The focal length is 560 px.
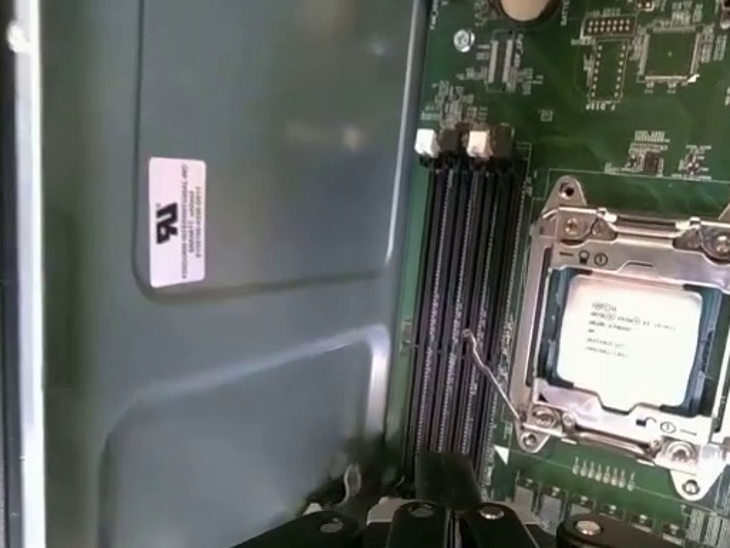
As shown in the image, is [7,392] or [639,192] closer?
[7,392]

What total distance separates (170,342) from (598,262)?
13.5cm

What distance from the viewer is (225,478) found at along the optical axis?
0.561 ft

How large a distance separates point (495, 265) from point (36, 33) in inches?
6.12

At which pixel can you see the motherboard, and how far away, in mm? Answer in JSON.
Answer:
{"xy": [629, 80], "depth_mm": 182}

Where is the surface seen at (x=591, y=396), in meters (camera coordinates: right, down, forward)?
(0.079, 0.042, 0.188)

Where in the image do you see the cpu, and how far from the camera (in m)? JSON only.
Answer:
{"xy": [633, 339], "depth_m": 0.179}

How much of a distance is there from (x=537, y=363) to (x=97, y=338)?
0.471 ft

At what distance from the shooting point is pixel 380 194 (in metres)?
0.215

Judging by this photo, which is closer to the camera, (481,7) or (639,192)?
(639,192)

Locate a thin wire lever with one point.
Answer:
(491,376)

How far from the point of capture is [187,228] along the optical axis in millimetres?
141

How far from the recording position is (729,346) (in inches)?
6.59

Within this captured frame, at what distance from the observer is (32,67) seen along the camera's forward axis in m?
0.098

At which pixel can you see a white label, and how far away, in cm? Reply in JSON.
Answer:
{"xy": [175, 221], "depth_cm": 13.8}

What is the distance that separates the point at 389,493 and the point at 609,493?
87 mm

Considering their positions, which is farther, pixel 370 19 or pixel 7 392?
pixel 370 19

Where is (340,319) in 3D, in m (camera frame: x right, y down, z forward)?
(-0.009, 0.017, 0.206)

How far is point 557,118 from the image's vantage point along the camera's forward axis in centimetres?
19.5

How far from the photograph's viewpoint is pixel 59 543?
0.379 feet

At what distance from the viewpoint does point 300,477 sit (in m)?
0.205
